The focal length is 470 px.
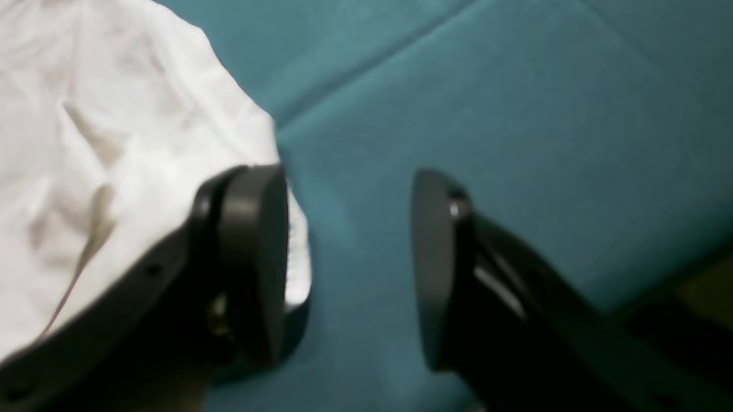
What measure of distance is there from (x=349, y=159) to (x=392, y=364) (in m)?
0.11

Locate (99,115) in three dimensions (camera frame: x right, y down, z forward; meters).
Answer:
(-0.160, -0.054, 0.276)

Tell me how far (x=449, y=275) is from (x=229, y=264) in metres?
0.04

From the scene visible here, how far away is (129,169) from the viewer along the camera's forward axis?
24.9cm

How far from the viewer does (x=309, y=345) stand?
219mm

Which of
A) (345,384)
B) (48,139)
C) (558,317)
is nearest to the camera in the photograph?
(558,317)

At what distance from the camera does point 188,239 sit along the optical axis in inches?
3.35

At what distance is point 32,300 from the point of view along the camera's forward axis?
225 mm

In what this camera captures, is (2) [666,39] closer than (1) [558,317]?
No

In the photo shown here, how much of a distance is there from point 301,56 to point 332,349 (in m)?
0.17

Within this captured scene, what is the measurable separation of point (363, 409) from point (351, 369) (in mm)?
18

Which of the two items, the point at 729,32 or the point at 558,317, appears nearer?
the point at 558,317

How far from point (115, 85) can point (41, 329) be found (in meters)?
0.15

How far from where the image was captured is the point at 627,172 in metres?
0.22

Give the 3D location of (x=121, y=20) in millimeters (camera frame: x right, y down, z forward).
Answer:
(-154, -116, 291)

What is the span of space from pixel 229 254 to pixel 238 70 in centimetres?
22.7

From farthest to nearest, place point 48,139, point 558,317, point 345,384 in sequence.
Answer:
point 48,139 → point 345,384 → point 558,317

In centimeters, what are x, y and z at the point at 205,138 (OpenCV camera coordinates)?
(-8.9, -3.7, 25.7)

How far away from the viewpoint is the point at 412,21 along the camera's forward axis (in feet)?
0.90

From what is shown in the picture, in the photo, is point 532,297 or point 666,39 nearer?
point 532,297

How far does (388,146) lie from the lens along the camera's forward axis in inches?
9.78

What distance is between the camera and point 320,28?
28.4cm

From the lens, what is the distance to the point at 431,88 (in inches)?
10.06
